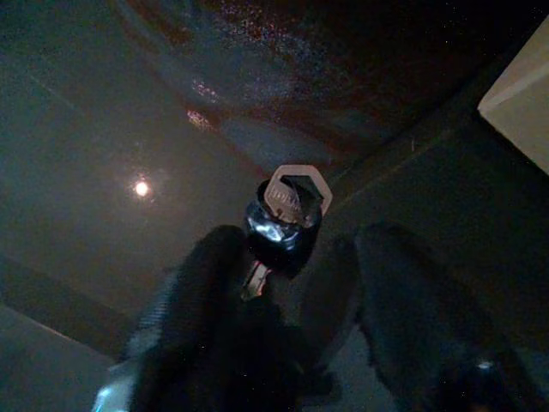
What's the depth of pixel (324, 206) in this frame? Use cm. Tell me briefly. The estimated depth of pixel (324, 206) from the camera is 10.4 centimetres.
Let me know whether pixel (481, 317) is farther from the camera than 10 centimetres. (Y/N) N
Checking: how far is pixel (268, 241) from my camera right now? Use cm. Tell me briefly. Pixel (268, 241) appears at a camera distance of 9.8 centimetres.
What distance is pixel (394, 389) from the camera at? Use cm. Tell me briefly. The camera is separated from pixel (394, 389) by 7.1 centimetres.
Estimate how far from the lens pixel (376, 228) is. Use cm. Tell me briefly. In camera coordinates, pixel (376, 228) has a depth of 9.3 centimetres.
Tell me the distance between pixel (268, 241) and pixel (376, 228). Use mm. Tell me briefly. Straight-line distance, pixel (268, 241) to pixel (376, 228): 30 millimetres.
